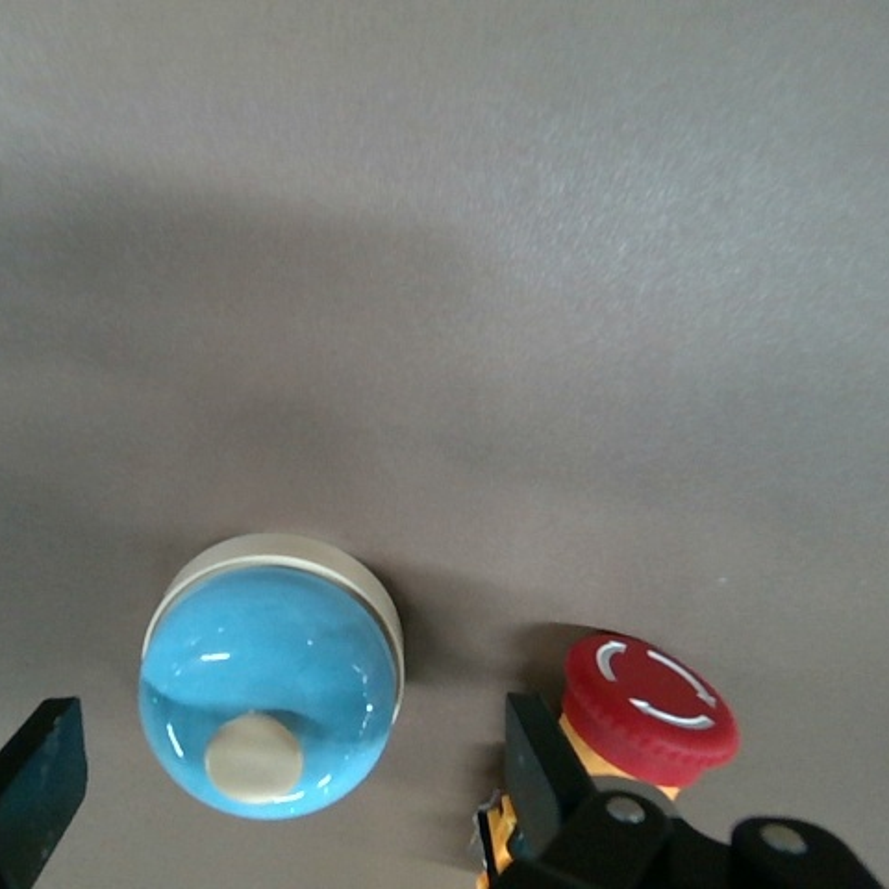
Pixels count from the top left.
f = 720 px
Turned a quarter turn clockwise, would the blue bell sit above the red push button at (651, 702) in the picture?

yes

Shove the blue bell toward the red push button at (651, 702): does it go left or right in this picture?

right

